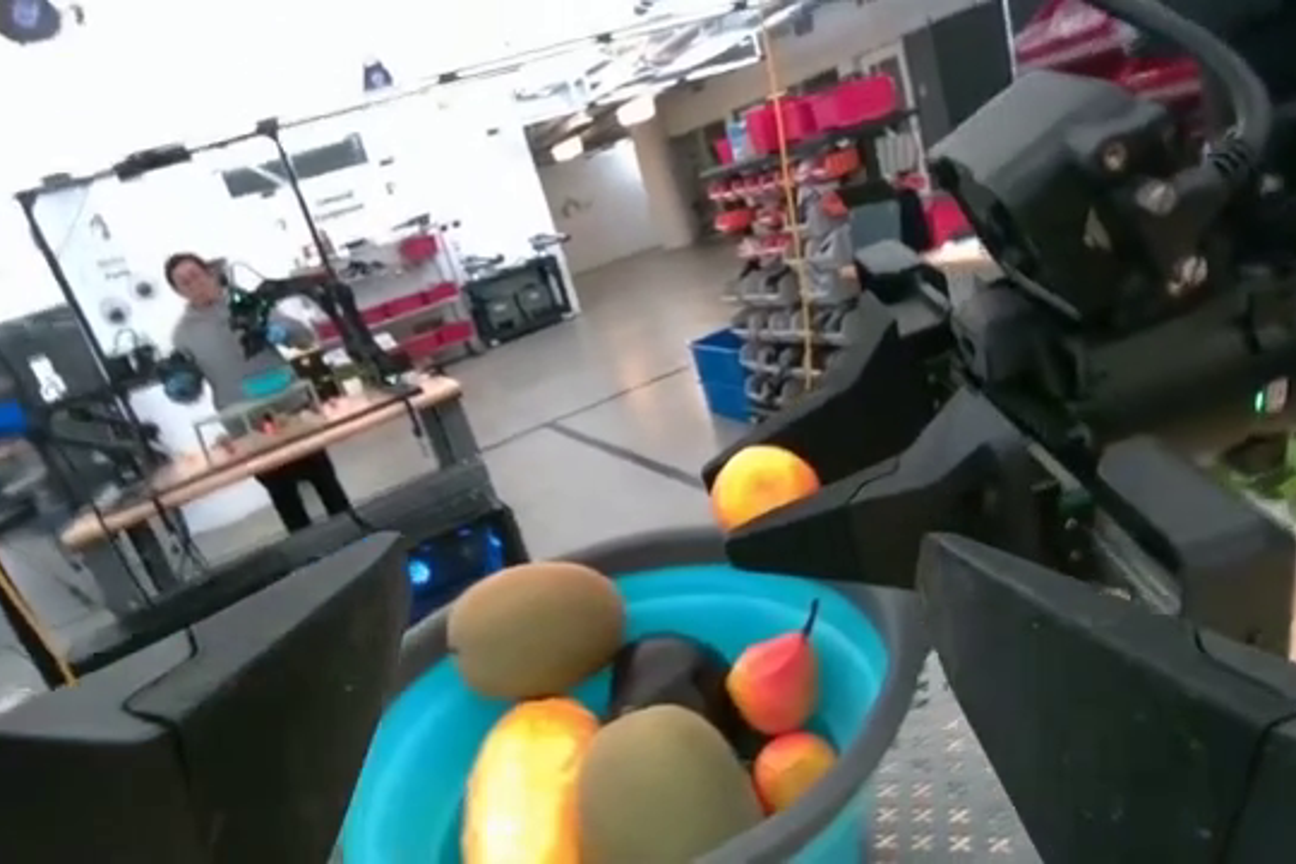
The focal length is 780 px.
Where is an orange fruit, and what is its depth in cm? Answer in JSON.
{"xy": [766, 478], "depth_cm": 22.0}
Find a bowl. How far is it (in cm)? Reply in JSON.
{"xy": [706, 601], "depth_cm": 32.5}
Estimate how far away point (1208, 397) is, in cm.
18.6
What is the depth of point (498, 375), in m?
5.453
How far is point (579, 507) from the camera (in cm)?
357.1
